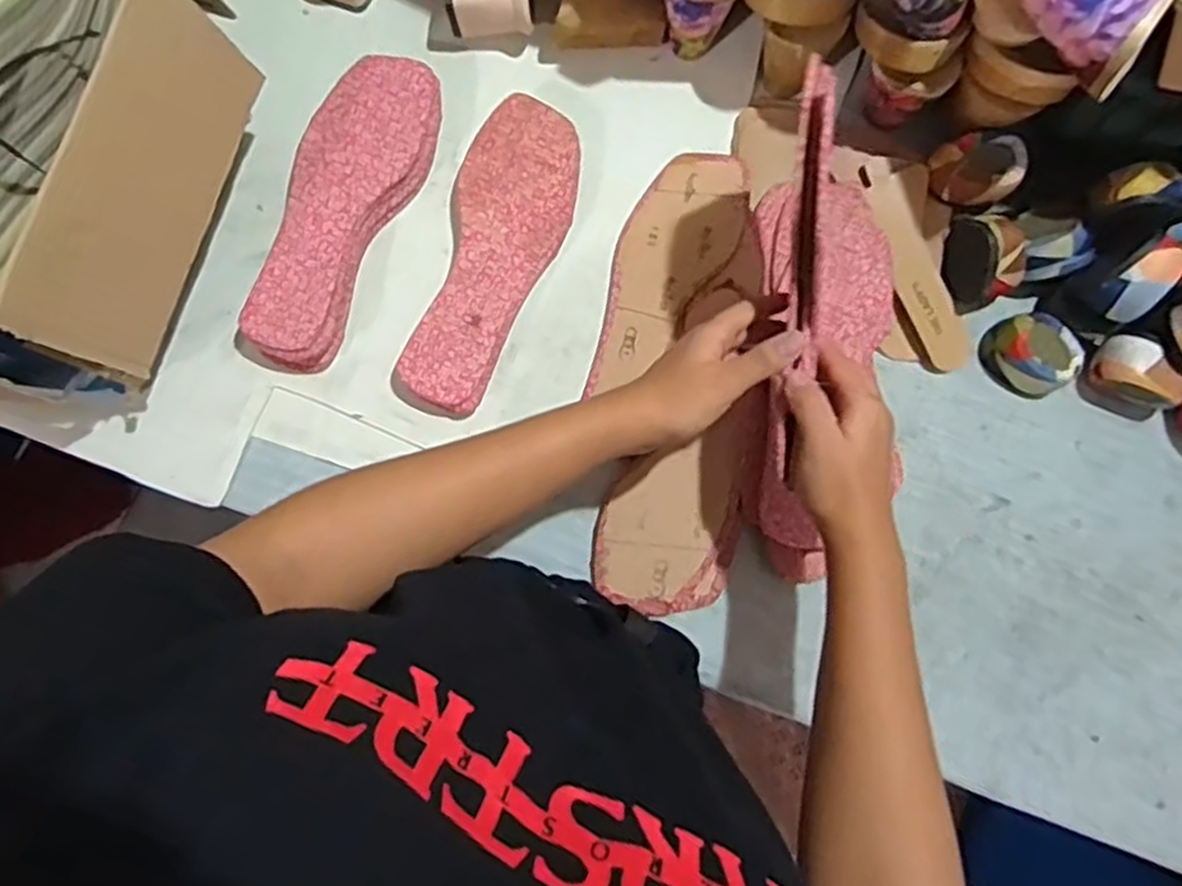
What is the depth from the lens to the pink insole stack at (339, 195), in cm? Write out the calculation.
Opposite edges: (412, 58), (262, 362)
Physical size across the view ≈ 25.8 cm
Apparent size = √((412 − 262)² + (362 − 58)²) = 339 px
Focal length ≈ 800 px
Distance = focal length × physical size ÷ apparent size = 800 × 25.8 ÷ 339 = 60.9 cm
